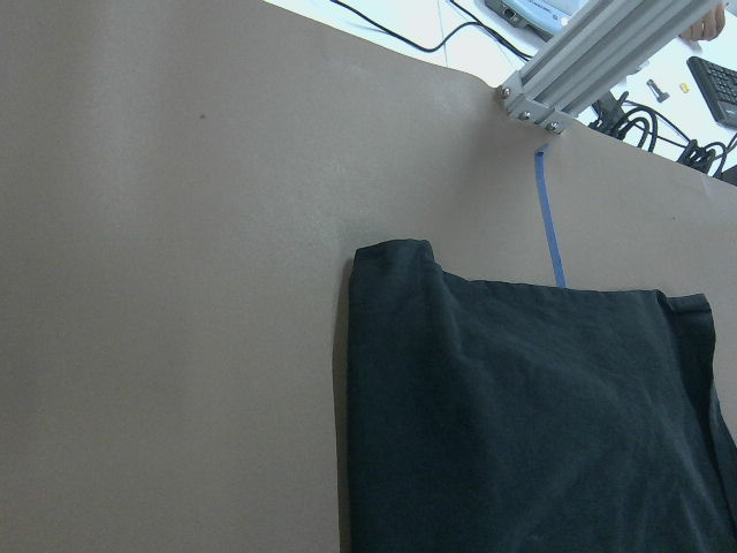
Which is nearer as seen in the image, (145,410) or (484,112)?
(145,410)

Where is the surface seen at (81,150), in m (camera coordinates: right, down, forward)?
(-0.149, -0.067, 0.276)

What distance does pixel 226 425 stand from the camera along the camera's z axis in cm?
25.9

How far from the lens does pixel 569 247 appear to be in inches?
17.23

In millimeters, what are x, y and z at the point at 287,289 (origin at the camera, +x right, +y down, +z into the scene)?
(-46, 6, 304)

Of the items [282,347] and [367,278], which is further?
[367,278]

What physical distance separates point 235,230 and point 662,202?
439mm

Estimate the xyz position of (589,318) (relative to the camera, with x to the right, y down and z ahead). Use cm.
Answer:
(16.8, 3.0, 40.9)

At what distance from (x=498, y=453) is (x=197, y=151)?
0.792 ft

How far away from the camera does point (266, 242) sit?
30.8cm

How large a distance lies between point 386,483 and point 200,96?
0.25 meters

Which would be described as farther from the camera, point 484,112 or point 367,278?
point 484,112

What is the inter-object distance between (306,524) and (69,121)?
0.782 feet

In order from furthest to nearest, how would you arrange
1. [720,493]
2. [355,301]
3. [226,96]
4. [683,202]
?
[683,202]
[720,493]
[226,96]
[355,301]

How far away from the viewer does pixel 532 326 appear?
1.235ft

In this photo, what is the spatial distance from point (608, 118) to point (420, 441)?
54.1 cm

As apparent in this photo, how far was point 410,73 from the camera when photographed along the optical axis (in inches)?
16.70

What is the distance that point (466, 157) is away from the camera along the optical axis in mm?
418

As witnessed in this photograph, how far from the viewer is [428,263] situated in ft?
1.07

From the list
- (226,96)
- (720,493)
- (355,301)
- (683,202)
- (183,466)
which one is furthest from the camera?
(683,202)

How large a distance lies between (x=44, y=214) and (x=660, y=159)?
1.854ft

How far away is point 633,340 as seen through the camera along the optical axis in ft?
1.39

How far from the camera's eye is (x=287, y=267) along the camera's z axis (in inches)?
12.15
